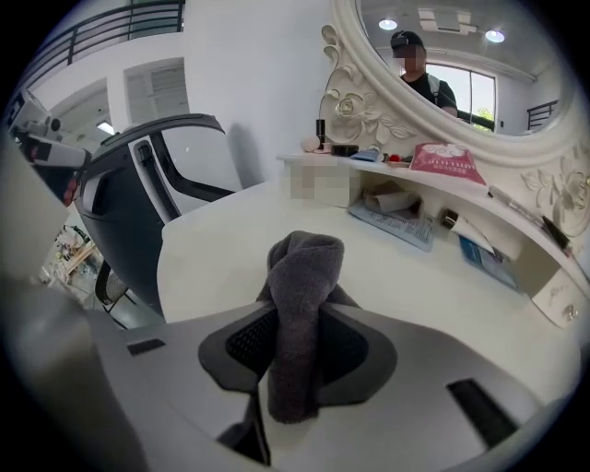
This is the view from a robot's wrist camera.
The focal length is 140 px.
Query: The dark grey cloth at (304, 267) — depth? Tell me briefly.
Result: Looks like 10 cm.
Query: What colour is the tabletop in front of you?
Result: The tabletop is a creamy white.
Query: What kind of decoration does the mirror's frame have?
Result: The mirror's frame has raised, carved-looking flowers and leafy scrolls.
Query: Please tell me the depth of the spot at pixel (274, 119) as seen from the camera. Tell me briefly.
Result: The depth is 42 cm.
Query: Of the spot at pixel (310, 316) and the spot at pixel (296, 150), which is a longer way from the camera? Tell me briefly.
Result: The farther one is the spot at pixel (296, 150).
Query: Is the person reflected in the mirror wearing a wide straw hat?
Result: No, the person in the mirror is wearing a black cap.
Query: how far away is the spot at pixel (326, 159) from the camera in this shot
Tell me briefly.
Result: 21 cm from the camera.
